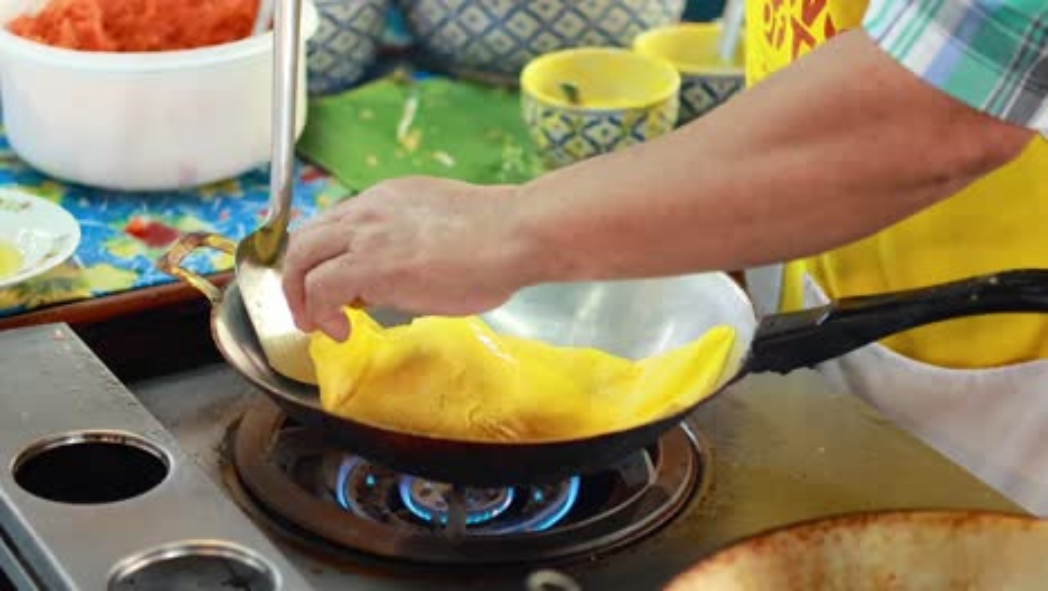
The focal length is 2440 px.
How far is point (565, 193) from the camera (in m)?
1.195
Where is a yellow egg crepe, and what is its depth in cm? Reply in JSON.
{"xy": [502, 381], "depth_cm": 136.2}
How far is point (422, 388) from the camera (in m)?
1.347
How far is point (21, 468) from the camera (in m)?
1.317
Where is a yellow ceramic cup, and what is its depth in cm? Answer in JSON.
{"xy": [596, 101], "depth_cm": 187.4}
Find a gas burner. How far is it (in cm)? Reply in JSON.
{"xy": [451, 513], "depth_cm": 133.4}
